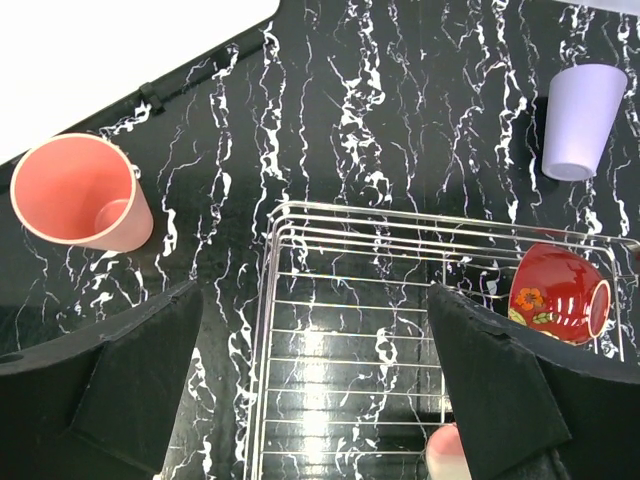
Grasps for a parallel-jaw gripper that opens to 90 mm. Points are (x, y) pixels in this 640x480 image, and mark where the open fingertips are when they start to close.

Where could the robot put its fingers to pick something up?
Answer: [[118, 204], [159, 205]]

